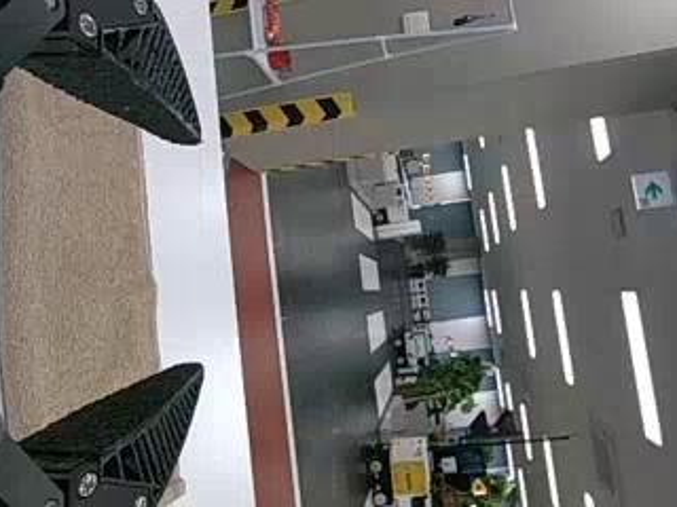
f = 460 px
The camera sees the surface at (553, 113) at a depth of 2.54 metres.
The surface at (667, 298) is at a depth of 3.08 metres.
The surface at (483, 326) has a depth from the camera of 11.41 metres.
Looking at the surface at (204, 425) and the surface at (288, 476), the one further back is the surface at (288, 476).
The camera is separated from the surface at (293, 20) by 2.35 metres.
From the lens, the surface at (352, 142) is about 2.73 metres away.
As the crow flies, the surface at (293, 20) to the surface at (204, 425) is 2.27 metres.
distance from the surface at (483, 326) to the surface at (288, 476) is roughly 9.25 metres
